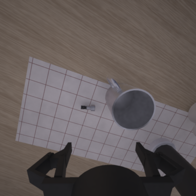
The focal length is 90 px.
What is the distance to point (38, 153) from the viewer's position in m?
0.326

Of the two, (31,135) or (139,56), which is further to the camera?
(31,135)

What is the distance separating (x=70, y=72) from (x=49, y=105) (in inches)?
4.59

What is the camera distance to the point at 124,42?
25.0 centimetres

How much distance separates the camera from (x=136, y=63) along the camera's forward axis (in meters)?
0.265

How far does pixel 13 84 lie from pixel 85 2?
28.2 cm

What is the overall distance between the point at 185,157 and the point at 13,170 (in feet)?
2.062

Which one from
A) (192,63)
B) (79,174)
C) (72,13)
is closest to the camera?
(72,13)

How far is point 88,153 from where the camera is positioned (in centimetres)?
33.2

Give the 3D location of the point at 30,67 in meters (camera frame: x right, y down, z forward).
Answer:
(-0.180, -0.083, 0.254)

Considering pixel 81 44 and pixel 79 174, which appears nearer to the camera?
pixel 81 44

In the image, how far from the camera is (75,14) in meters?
0.230

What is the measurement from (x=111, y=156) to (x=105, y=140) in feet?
0.226

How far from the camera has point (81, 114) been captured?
11.58 inches

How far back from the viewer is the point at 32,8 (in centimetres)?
22.3

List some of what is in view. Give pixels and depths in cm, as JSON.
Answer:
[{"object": "mug", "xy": [129, 105], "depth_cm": 28.8}, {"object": "bolt", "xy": [88, 107], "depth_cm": 27.4}]

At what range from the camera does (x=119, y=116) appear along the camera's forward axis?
24.2 centimetres

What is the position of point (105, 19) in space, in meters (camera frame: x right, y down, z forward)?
(0.019, -0.194, 0.236)
